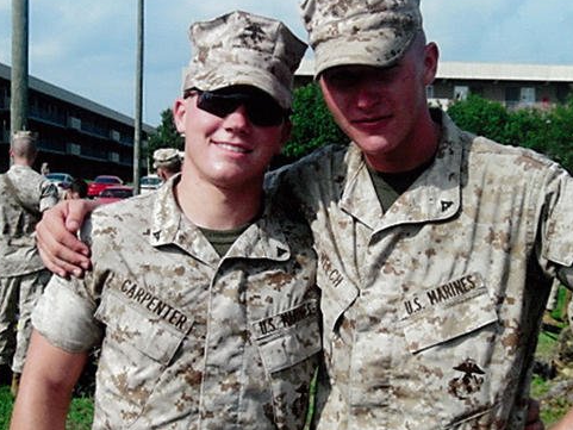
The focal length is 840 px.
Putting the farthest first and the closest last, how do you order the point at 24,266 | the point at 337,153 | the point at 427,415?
1. the point at 24,266
2. the point at 337,153
3. the point at 427,415

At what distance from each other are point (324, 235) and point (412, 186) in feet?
0.88

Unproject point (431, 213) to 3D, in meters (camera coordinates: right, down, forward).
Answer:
(0.36, 0.00, 2.04)

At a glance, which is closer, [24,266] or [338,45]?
[338,45]

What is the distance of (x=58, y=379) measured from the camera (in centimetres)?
216

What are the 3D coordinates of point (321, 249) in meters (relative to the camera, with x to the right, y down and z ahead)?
(0.09, 0.09, 2.20)

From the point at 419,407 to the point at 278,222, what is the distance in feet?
1.99

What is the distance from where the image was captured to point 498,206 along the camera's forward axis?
2.02 meters

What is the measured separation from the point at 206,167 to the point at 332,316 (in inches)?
19.3

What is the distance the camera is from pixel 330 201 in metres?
2.25

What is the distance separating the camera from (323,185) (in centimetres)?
230

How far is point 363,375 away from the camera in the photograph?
6.70 ft

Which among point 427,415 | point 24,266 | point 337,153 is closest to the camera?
point 427,415

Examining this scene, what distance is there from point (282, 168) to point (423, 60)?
1.91 feet

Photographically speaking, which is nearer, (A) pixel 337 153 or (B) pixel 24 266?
(A) pixel 337 153

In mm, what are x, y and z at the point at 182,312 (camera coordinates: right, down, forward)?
(-256, 242, 2092)

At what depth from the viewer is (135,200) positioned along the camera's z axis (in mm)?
2247

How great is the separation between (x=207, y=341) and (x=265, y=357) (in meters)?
0.15

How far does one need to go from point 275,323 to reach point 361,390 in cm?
27

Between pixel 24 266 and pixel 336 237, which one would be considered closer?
pixel 336 237

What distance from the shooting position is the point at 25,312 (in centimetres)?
619

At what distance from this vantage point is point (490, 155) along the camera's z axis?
2097 mm

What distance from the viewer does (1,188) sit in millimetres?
6427
